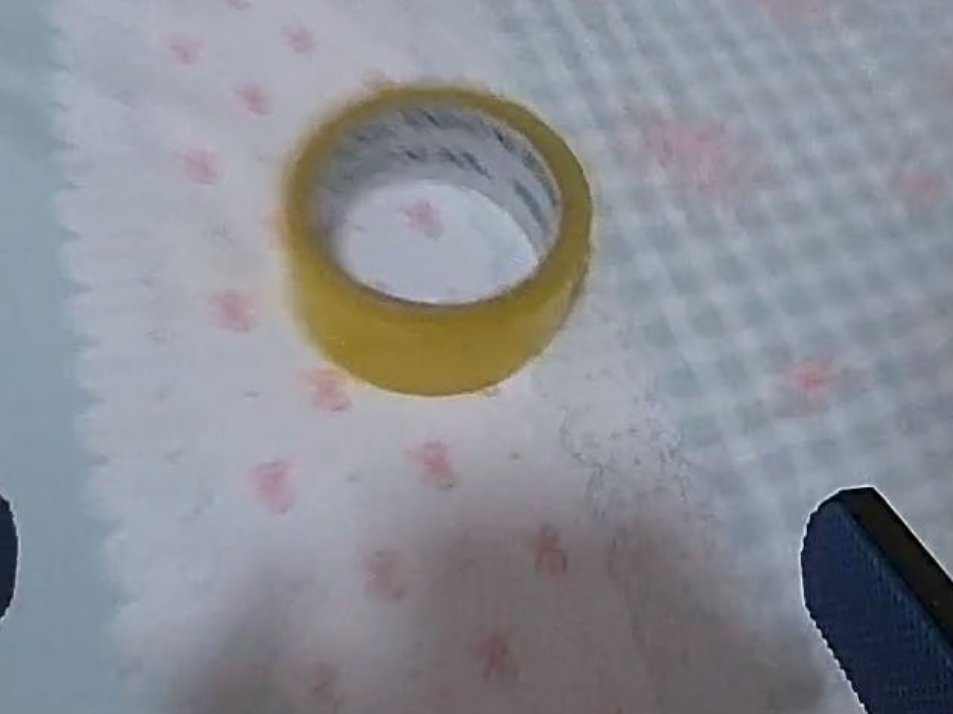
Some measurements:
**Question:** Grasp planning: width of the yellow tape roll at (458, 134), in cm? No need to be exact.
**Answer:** 9 cm

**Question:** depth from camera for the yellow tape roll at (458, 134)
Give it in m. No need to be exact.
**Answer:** 0.33 m

